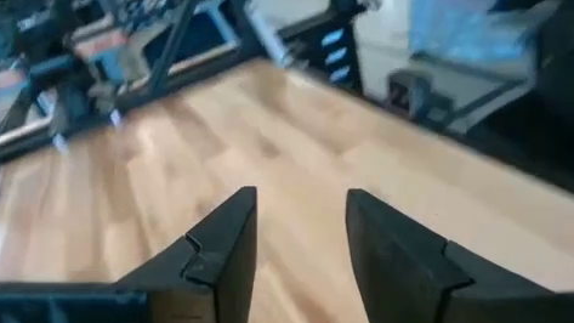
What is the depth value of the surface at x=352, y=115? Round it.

Around 51 centimetres.

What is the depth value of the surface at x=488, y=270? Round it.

Around 7 centimetres.

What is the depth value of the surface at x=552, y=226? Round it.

Around 30 centimetres.

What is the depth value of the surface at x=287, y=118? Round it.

Around 54 centimetres.

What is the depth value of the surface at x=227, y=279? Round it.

Around 7 centimetres.

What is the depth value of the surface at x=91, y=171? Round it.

Around 55 centimetres.

